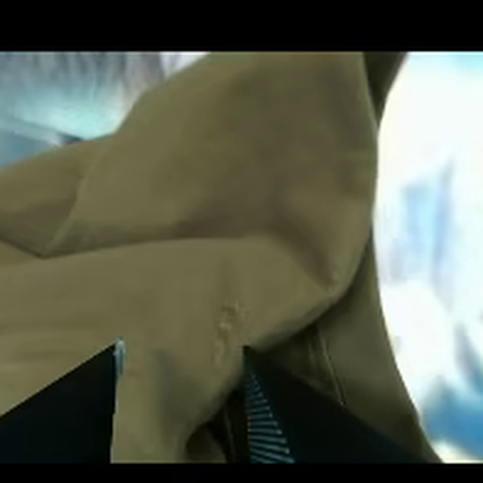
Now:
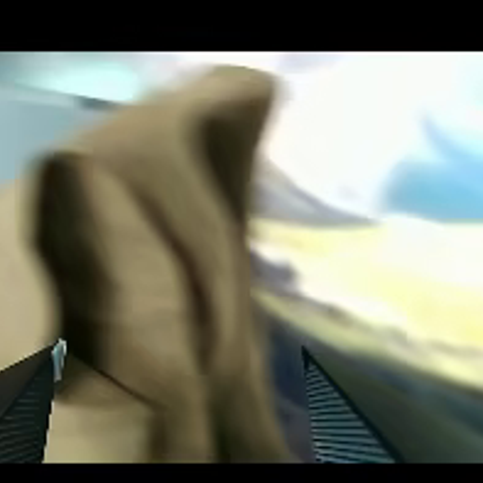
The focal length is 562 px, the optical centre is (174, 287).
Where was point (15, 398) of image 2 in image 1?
on the gripper
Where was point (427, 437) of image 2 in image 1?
on the gripper
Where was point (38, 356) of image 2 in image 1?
on the gripper
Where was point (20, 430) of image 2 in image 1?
on the gripper
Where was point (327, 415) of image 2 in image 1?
on the gripper
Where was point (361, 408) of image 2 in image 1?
on the gripper
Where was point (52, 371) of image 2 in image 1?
on the gripper
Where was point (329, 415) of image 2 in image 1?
on the gripper
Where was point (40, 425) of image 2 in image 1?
on the gripper
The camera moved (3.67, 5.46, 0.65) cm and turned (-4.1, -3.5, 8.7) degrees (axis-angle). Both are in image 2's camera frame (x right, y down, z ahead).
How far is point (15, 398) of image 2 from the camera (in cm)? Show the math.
Match in image 1: it moves with the camera, so can't triangulate
Estimated depth ≈ 15.4 cm
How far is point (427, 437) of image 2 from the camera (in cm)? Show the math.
Match in image 1: it moves with the camera, so can't triangulate
Estimated depth ≈ 13.3 cm
